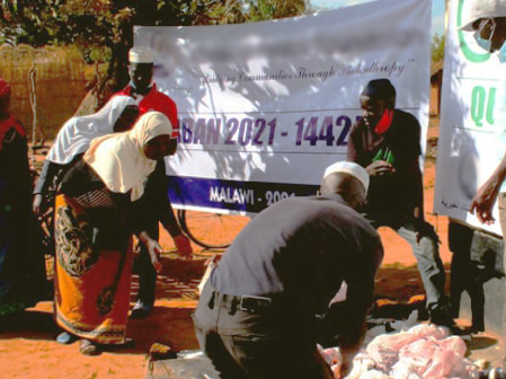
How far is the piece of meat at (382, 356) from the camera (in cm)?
442.6
